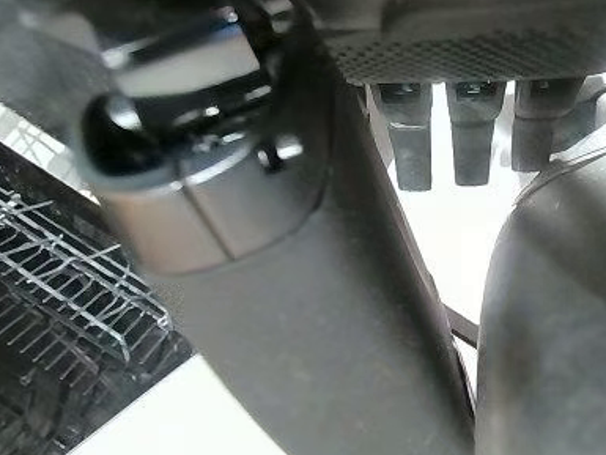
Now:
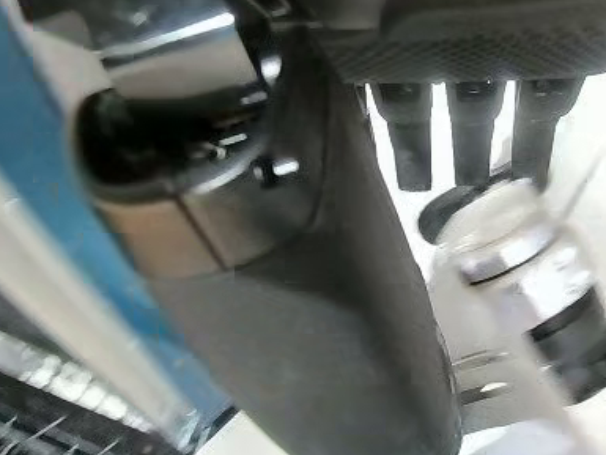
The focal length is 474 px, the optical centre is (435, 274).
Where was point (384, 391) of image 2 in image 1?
on the gripper
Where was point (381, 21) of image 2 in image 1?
on the gripper
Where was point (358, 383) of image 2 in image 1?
on the gripper
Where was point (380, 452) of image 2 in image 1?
on the gripper
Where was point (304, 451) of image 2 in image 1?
on the gripper
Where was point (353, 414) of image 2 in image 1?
on the gripper
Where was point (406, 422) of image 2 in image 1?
on the gripper
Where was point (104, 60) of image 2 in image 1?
on the gripper
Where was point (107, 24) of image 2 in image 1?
on the gripper
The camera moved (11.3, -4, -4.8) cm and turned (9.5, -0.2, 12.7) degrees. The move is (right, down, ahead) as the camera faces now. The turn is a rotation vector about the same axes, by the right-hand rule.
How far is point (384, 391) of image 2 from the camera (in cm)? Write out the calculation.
Match in image 1: it moves with the camera, so can't triangulate
Estimated depth ≈ 7.8 cm
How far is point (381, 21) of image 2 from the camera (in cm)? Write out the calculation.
Match in image 1: it moves with the camera, so can't triangulate
Estimated depth ≈ 5.6 cm
